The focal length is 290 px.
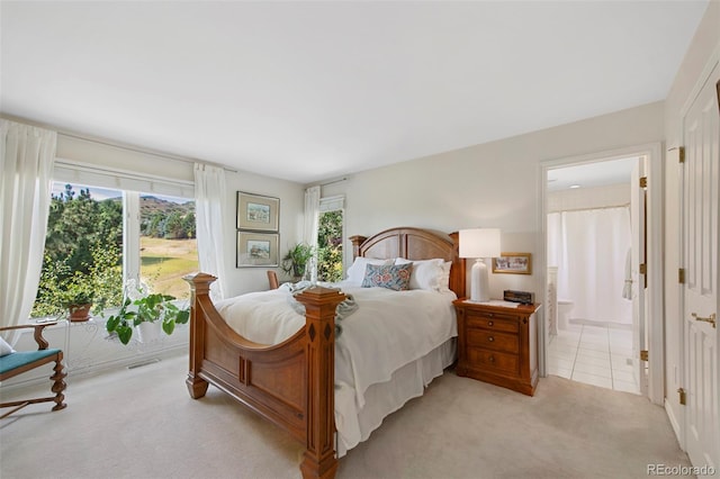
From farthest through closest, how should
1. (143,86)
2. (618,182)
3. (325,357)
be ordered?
(618,182) → (143,86) → (325,357)

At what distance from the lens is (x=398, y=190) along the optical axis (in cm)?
404

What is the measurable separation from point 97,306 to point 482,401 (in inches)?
154

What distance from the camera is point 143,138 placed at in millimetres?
3145

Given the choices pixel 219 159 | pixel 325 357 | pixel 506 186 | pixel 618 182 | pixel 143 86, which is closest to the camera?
pixel 325 357

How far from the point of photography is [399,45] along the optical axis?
5.64ft

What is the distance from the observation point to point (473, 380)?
8.96ft

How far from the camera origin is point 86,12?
150cm

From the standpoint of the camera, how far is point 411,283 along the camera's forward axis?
3.22 metres

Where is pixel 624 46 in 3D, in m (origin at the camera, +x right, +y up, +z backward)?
(1.59, 1.16, -1.74)

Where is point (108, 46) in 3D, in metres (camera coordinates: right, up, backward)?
(-1.50, 1.15, -1.73)

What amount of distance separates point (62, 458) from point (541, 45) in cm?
377

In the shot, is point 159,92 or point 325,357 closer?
point 325,357

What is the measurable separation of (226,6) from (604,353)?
4.85 m

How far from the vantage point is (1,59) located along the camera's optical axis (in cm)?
184

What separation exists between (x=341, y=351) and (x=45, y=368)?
315 centimetres

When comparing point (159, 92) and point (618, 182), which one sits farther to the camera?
point (618, 182)

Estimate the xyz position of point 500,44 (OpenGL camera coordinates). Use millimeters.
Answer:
(826, 1151, -1706)

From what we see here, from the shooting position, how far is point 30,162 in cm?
268

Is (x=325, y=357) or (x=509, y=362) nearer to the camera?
(x=325, y=357)

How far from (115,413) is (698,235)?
3.98 meters

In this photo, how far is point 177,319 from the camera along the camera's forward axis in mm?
3213

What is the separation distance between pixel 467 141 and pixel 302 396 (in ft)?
9.76
